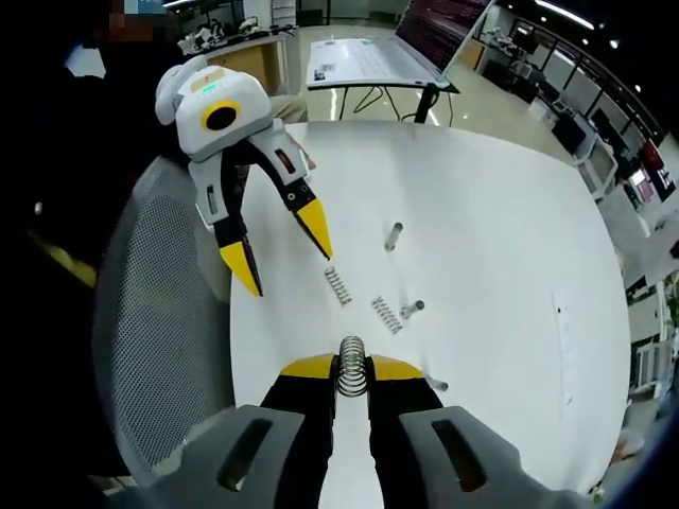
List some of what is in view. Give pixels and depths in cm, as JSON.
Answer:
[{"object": "spring", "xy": [350, 378], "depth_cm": 10.5}]

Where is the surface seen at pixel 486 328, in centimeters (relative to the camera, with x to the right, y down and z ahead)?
(20.9, 10.5, 28.3)

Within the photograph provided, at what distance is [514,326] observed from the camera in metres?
0.28

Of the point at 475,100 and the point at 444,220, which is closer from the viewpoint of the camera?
the point at 444,220

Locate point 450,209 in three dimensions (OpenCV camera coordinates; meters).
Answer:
(0.179, -0.087, 0.360)

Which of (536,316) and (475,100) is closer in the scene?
(536,316)

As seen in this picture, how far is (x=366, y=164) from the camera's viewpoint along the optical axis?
39.0 cm

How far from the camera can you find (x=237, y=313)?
278 mm

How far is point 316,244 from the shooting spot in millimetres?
184

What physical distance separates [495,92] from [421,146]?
13.488ft

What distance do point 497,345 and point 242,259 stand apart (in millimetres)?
356

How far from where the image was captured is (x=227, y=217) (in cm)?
15.8

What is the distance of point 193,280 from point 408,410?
301 millimetres

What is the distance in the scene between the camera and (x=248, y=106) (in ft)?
0.39

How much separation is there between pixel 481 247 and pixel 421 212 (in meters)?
0.12

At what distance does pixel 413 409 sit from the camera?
0.06 metres

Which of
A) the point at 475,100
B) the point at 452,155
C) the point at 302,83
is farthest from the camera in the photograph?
the point at 475,100

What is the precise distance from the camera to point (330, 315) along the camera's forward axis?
285 mm
